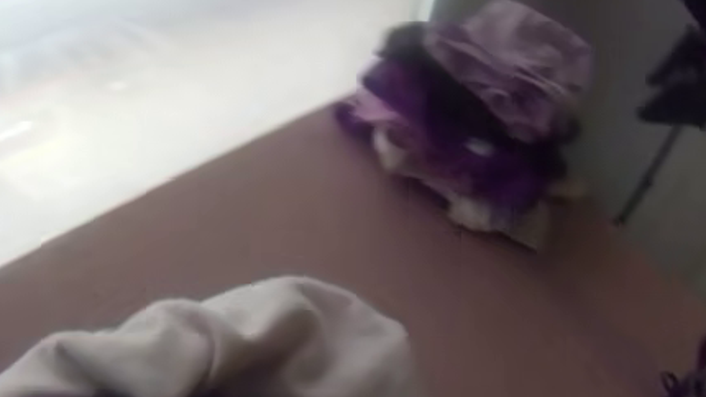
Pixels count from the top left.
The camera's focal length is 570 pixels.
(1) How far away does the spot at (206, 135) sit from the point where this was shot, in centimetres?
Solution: 85.5 centimetres
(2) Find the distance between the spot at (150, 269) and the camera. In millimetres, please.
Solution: 561 millimetres
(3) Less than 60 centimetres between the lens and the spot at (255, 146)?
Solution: no
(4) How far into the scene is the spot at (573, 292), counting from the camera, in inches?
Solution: 28.1 inches
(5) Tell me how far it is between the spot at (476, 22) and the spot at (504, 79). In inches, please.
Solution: 6.8 inches
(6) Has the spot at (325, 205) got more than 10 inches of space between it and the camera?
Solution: yes
